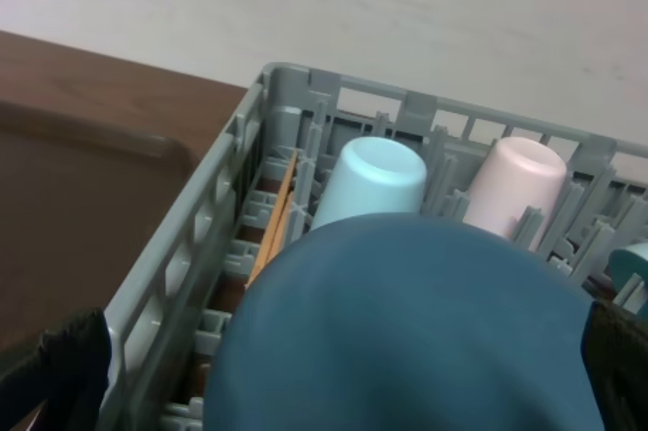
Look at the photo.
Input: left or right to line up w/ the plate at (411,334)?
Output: right
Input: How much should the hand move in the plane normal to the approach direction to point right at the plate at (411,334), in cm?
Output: right by 2.2 cm, then down by 5.3 cm
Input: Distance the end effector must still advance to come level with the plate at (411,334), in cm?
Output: 5.8 cm
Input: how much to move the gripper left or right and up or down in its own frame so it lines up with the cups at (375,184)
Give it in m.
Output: right by 0.014 m, then down by 0.048 m
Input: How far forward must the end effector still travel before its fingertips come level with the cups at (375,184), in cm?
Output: 17.4 cm
